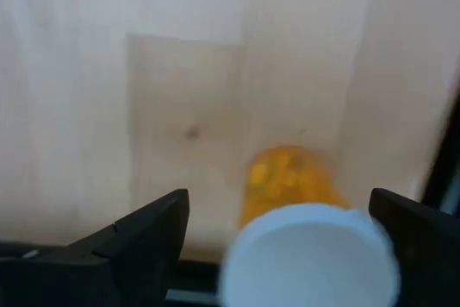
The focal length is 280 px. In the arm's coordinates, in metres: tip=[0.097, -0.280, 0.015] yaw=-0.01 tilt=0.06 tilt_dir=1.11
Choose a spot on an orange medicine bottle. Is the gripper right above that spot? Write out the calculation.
Orange medicine bottle: pixel (288, 177)
Going straight down, the gripper lands at: (276, 202)
Gap right in the picture ≈ 0.006 m
Gap up in the picture ≈ 0.006 m
Picture right, in the arm's axes = (cos(yaw), sin(yaw)) = (cos(-0.01), sin(-0.01)) = (1.000, -0.010)
Picture up, in the arm's axes = (-sin(yaw), cos(yaw)) = (0.010, 1.000)
Move = gap right × picture right + gap up × picture up = 0.006 × (1.000, -0.010) + 0.006 × (0.010, 1.000) = (0.006, 0.006) m
Goal = tip + move = (0.097, -0.280) + (0.006, 0.006) = (0.103, -0.274) m
Length of the move = √(0.006² + 0.006²) = 0.008 m
Lined up (within 0.02 m)? 0.008 < 0.02, so yes
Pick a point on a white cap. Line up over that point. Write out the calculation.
White cap: pixel (308, 254)
Going straight down, the gripper lands at: (276, 202)
Gap right in the picture ≈ 0.003 m
Gap up in the picture ≈ 0.007 m (measured parallel to the ground, though from here the point appears below the landing spot)
Picture right, in the arm's axes = (cos(yaw), sin(yaw)) = (cos(-0.01), sin(-0.01)) = (1.000, -0.010)
Picture up, in the arm's axes = (-sin(yaw), cos(yaw)) = (0.010, 1.000)
Move = gap right × picture right + gap up × picture up = 0.003 × (1.000, -0.010) + 0.007 × (0.010, 1.000) = (0.003, 0.007) m
Goal = tip + move = (0.097, -0.280) + (0.003, 0.007) = (0.100, -0.273) m
Length of the move = √(0.003² + 0.007²) = 0.008 m
Lined up to begin with (within 0.02 m)? 0.008 < 0.02, so yes
